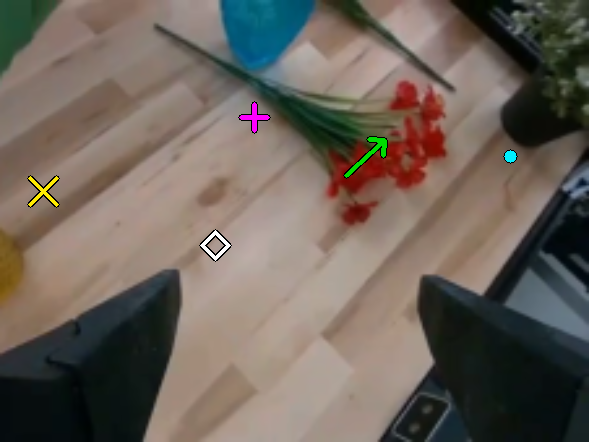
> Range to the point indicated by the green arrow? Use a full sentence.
The distance between the camera and the point indicated by the green arrow comes out to 39.1 centimetres.
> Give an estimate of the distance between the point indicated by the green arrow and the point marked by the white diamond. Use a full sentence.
The estimated distance from the point marked by the white diamond to the point indicated by the green arrow is 19.0 centimetres.
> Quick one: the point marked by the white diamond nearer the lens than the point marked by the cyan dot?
yes
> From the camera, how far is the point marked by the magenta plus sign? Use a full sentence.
The depth at the point marked by the magenta plus sign is 39.6 centimetres.
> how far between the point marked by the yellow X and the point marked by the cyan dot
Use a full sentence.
The point marked by the cyan dot lies at a distance from the point marked by the yellow X of about 48.1 centimetres.
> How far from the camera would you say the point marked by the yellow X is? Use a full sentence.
The distance from the camera to the point marked by the yellow X is 32.2 centimetres.
